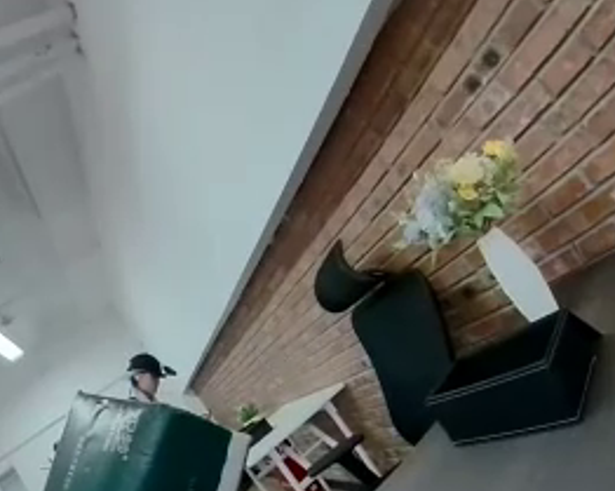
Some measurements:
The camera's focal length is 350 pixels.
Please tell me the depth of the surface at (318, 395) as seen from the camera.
5.7 feet.
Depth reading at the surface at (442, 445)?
1.8 feet.
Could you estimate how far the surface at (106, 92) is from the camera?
5.2 feet.
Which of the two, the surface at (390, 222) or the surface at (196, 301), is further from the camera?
The surface at (196, 301).
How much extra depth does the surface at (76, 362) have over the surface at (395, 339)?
8.7 feet.
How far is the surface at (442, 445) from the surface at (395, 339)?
1.9 feet.
